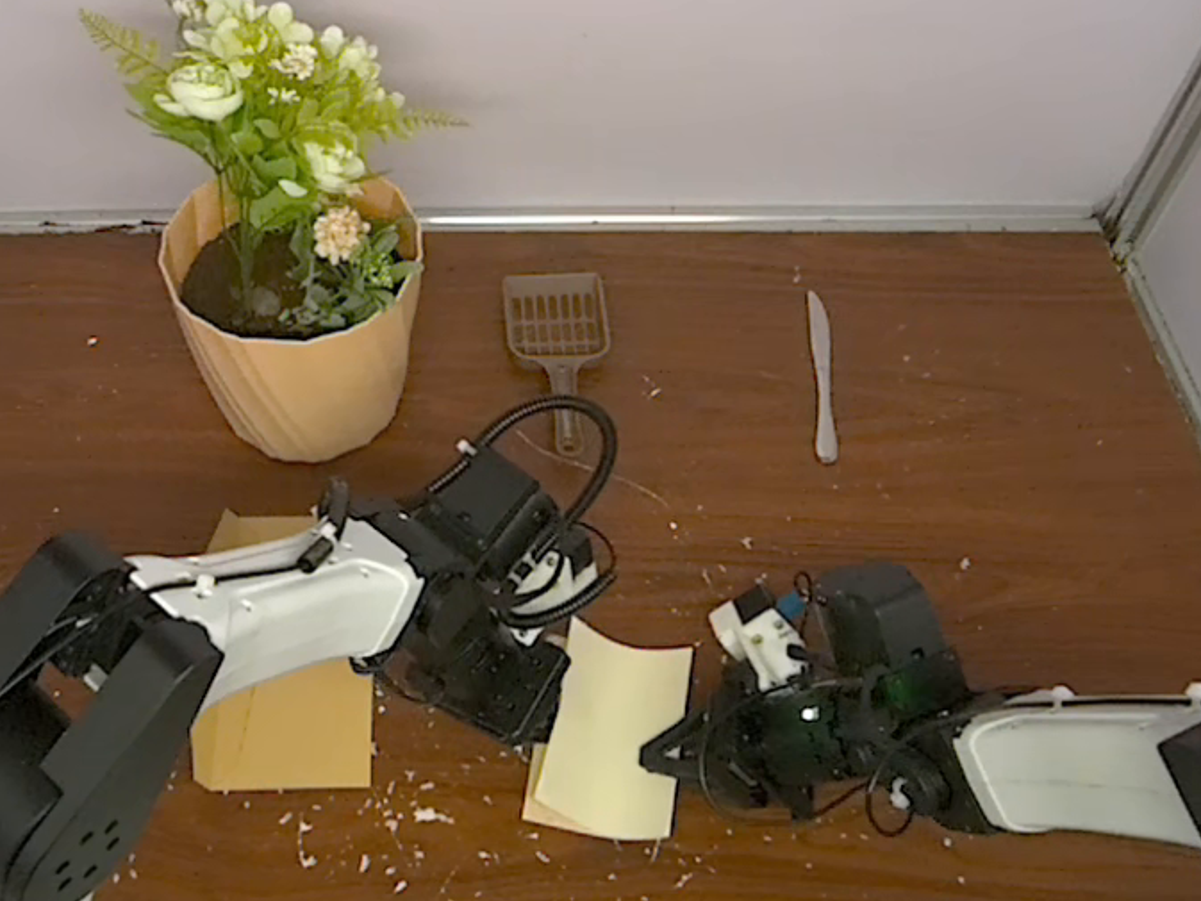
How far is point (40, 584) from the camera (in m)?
0.529
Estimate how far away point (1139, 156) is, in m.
1.206
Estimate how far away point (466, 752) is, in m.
0.909
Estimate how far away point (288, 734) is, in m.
0.913
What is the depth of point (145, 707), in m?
0.495
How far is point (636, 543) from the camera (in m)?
1.033
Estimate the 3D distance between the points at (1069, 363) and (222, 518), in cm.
74.5
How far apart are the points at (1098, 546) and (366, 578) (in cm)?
67.2
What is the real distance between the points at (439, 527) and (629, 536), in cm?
29.3
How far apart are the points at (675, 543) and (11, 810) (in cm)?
62.7
